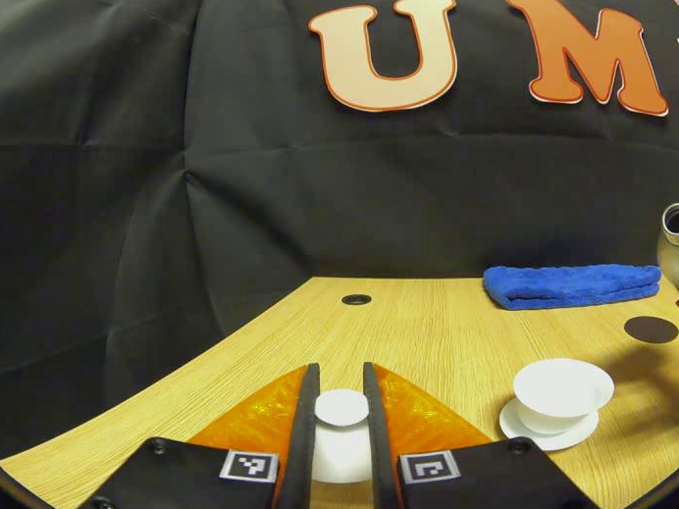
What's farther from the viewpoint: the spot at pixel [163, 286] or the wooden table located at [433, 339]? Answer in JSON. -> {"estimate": "spot at pixel [163, 286]"}
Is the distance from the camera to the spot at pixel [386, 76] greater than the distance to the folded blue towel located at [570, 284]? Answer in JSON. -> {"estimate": true}
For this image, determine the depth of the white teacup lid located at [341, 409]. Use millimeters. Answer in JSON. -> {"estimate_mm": 105}
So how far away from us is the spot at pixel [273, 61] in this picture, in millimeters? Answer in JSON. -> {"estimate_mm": 588}
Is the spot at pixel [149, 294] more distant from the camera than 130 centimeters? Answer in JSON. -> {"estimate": false}
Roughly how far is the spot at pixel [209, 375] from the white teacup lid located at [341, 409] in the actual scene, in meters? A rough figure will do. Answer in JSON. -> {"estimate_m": 0.28}
